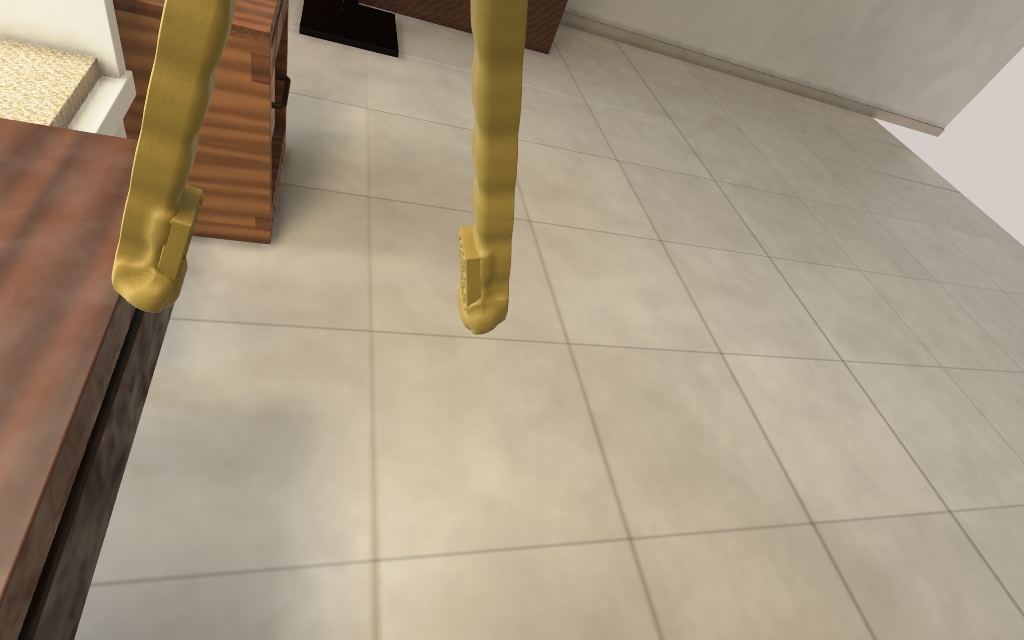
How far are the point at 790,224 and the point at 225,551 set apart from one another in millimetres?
2824

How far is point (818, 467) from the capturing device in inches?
64.86

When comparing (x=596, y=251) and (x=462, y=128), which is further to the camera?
(x=462, y=128)

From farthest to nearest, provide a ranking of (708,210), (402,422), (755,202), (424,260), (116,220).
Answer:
1. (755,202)
2. (708,210)
3. (424,260)
4. (402,422)
5. (116,220)

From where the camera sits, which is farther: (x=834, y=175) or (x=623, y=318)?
(x=834, y=175)

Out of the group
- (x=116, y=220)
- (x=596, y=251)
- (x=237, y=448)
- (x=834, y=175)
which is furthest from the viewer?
(x=834, y=175)

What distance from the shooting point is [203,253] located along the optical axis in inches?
56.71

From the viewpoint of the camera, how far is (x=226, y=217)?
144.2 centimetres

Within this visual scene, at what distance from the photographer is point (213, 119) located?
4.062 feet

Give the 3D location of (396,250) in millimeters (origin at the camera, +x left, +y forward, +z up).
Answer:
(367, 1690, 221)

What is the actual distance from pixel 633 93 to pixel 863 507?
264.2 centimetres

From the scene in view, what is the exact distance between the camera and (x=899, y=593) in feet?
4.683

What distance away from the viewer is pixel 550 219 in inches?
82.20

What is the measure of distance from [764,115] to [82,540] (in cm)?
443.6

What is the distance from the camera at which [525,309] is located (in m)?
1.699

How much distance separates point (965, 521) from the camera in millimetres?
1697

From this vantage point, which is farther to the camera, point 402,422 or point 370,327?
point 370,327

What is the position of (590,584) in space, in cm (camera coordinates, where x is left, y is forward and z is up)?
(-17.4, 117.6, -58.5)

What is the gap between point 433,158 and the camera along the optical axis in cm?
211.1

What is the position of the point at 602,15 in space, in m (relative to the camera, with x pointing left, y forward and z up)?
(-0.649, 3.817, 2.184)

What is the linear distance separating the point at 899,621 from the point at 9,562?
178.6cm

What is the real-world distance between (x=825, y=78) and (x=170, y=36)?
5582 mm

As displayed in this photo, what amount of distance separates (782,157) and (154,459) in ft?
11.958
